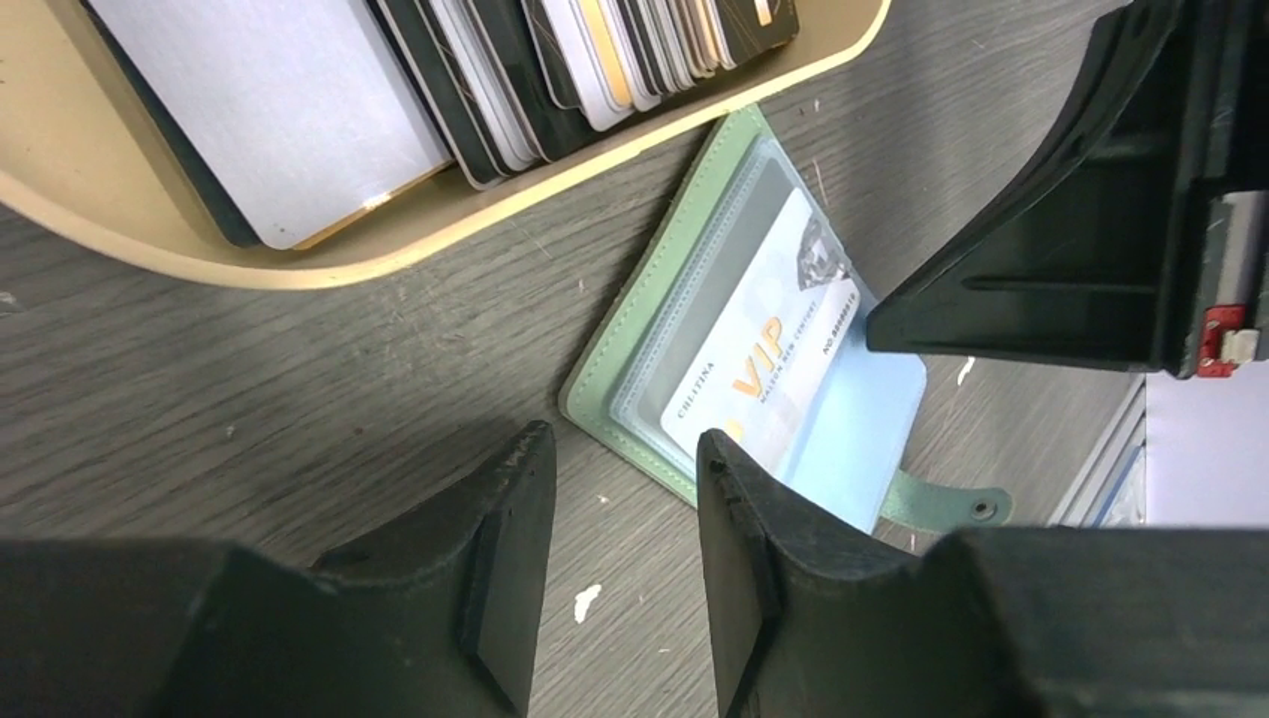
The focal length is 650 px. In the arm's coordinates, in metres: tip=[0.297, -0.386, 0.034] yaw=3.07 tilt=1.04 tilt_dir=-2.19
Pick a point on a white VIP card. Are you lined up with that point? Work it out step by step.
White VIP card: pixel (747, 389)
Going straight down, the gripper lands at: (585, 433)
Error right in the picture ~ 0.054 m
Error up in the picture ~ 0.009 m
Picture right, in the arm's axes = (cos(yaw), sin(yaw)) = (cos(3.07), sin(3.07)) = (-0.997, 0.072)
Picture up, in the arm's axes = (-sin(yaw), cos(yaw)) = (-0.072, -0.997)
Move = error right * picture right + error up * picture up = 0.054 * (-0.997, 0.072) + 0.009 * (-0.072, -0.997) = (-0.054, -0.005) m
Goal = tip + move = (0.297, -0.386) + (-0.054, -0.005) = (0.243, -0.391) m
Distance to move = sqrt((-0.054)**2 + (-0.005)**2) = 0.054 m
Lined up (within 0.02 m)? 0.054 >= 0.02, so no
